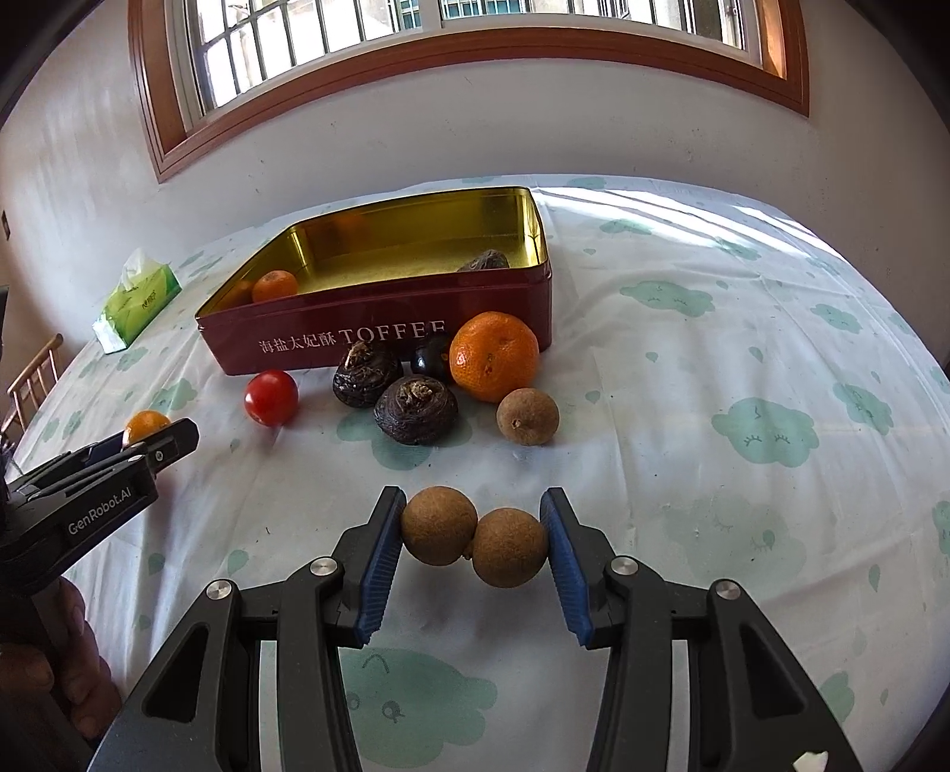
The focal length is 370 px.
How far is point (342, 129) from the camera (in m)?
0.527
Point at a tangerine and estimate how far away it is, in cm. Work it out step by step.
Location: (493, 355)
Edges: (453, 378), (533, 333)
Size in pixels = √((533 - 453)² + (378 - 333)²) = 92 px
True size ≈ 4.1 cm
Depth = focal length · true size / size in pixels = 370 · 4.1 / 92 = 16.5 cm
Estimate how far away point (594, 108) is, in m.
0.461
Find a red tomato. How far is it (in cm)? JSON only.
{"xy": [268, 395], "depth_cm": 16.7}
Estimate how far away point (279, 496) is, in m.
0.149
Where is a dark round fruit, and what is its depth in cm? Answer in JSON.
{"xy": [430, 360], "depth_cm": 17.6}
